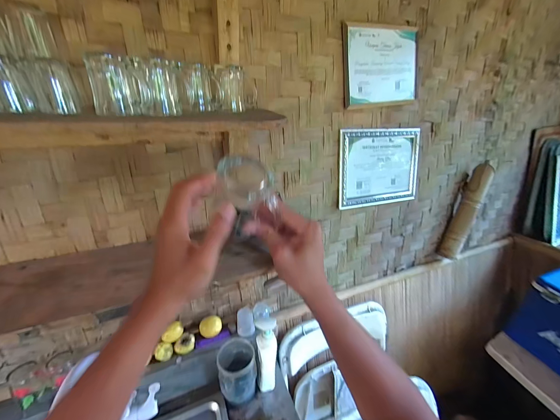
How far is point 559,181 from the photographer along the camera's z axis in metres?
1.15

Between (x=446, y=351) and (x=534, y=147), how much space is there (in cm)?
109.5

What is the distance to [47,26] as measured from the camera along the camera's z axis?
417 mm

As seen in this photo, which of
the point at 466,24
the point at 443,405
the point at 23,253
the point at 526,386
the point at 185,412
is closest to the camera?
the point at 23,253

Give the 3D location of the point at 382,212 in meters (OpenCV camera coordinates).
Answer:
(0.381, 0.009, 0.895)

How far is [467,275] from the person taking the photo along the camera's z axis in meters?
1.19

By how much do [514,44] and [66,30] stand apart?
4.889 ft

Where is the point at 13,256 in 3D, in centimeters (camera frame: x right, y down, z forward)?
(-57.3, 10.0, 51.6)

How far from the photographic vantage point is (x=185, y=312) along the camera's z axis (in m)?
0.70

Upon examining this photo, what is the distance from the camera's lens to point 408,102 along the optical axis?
83.8 cm

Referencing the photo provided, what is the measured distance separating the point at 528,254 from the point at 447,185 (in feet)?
2.31

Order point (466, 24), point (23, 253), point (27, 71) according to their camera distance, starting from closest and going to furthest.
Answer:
point (27, 71)
point (23, 253)
point (466, 24)

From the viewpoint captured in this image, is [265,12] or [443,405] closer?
[265,12]

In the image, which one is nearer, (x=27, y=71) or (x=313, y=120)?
(x=27, y=71)

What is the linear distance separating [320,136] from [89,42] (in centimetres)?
56.9

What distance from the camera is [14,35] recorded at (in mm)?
399

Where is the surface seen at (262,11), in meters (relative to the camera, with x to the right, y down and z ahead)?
(-0.042, -0.486, 0.587)

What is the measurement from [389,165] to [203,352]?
837mm

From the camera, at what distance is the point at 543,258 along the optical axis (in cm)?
118.5

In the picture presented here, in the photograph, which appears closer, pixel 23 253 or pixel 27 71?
pixel 27 71

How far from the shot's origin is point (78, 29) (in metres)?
0.46

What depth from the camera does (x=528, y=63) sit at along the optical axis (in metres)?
1.03

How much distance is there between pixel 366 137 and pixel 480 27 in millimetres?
629
